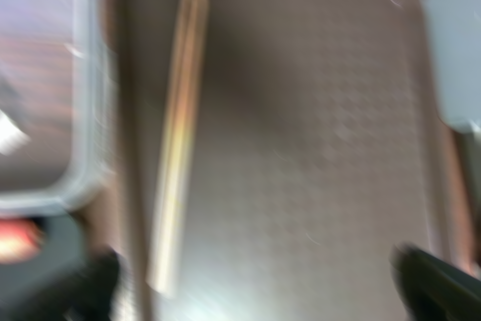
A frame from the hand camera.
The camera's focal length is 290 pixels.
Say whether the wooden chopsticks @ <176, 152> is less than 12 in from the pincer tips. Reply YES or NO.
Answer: YES
